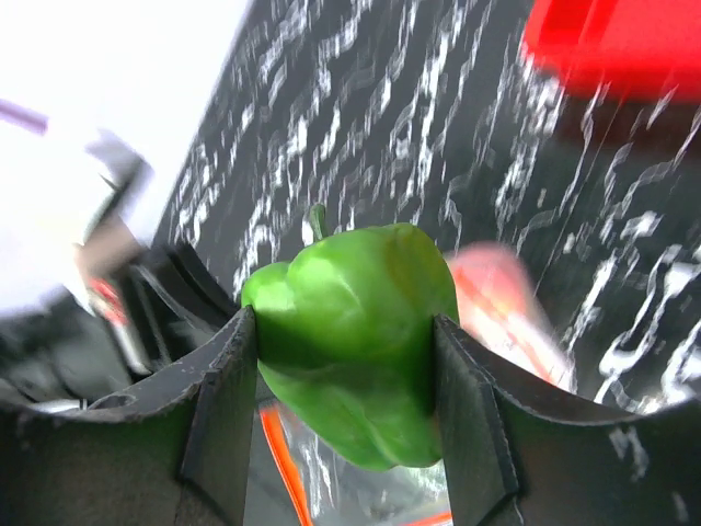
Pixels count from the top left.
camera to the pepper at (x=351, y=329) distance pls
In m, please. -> 0.126 m
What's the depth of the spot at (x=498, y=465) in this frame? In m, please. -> 0.075 m
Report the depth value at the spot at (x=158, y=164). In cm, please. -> 73.3 cm
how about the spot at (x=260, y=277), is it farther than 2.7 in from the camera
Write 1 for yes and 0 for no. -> 1
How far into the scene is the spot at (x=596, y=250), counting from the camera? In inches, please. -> 13.8 in
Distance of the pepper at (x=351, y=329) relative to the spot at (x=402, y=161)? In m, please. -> 0.376 m
